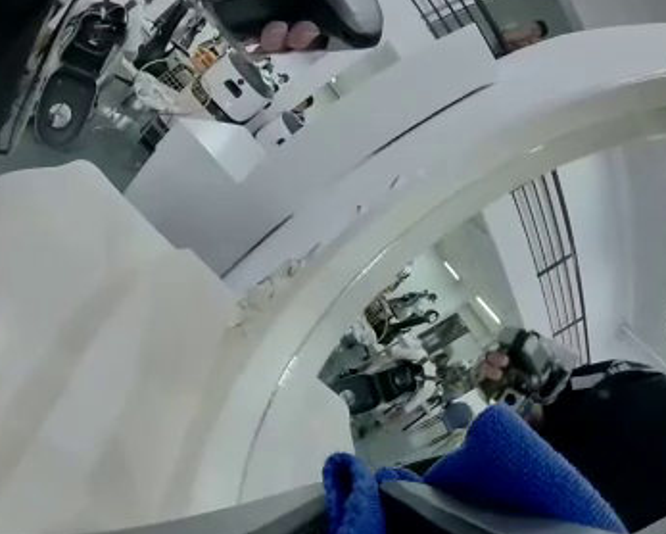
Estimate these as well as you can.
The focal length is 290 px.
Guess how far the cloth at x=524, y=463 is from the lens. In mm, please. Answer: Approximately 57 millimetres
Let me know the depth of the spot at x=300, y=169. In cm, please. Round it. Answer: Approximately 121 centimetres
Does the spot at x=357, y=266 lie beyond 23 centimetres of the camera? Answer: Yes
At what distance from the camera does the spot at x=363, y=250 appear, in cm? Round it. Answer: Approximately 30 centimetres
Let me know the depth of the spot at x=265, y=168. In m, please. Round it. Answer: Approximately 1.21 metres
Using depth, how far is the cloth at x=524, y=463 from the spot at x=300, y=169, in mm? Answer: Approximately 1252 millimetres
